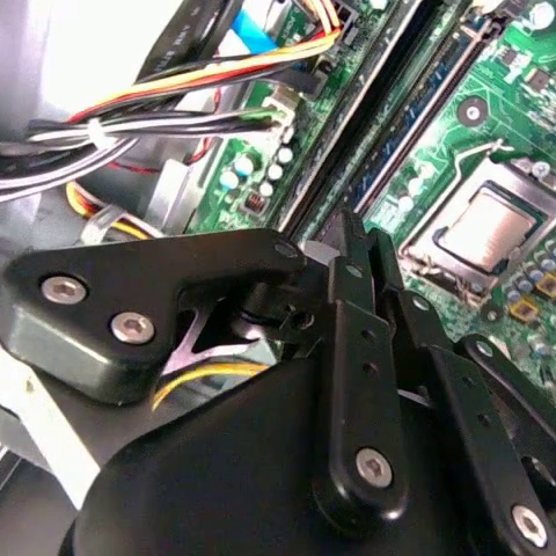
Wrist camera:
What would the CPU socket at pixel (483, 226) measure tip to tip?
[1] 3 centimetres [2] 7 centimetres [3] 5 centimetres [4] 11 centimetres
[2] 7 centimetres
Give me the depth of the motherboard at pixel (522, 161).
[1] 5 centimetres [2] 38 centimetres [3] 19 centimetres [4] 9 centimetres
[3] 19 centimetres
